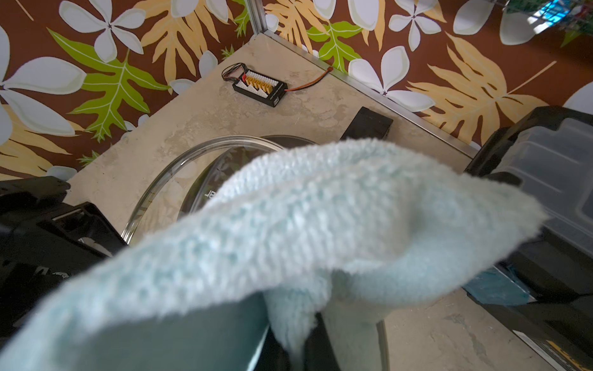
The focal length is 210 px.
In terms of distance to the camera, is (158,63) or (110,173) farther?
(158,63)

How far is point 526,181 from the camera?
0.707ft

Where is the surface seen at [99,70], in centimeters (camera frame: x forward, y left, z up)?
(49.9, 47.3, 25.7)

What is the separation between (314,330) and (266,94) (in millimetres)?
551

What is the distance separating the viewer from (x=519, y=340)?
312 millimetres

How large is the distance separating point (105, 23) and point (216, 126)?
0.30m

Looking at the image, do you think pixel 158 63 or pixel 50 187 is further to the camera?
pixel 158 63

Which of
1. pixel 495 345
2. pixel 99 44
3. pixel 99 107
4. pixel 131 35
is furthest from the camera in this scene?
pixel 99 107

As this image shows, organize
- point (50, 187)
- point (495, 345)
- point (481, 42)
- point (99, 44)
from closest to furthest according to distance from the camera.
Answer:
point (50, 187) → point (495, 345) → point (481, 42) → point (99, 44)

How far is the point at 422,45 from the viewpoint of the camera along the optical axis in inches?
15.75

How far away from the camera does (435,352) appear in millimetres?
318

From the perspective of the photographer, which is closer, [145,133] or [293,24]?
[145,133]

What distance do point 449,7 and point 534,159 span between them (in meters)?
0.26

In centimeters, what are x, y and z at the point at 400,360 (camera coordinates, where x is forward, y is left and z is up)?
(31.9, -15.4, -24.0)

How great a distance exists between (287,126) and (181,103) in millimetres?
328

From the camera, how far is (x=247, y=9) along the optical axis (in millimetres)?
668

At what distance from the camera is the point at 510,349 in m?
0.31

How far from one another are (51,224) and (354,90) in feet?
1.83

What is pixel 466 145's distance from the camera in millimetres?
458

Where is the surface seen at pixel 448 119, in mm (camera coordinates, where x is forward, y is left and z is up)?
(458, -323, 131)

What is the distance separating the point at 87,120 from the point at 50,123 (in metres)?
0.07

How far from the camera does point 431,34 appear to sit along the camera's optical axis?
37.7 cm

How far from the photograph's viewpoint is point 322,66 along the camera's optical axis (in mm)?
590
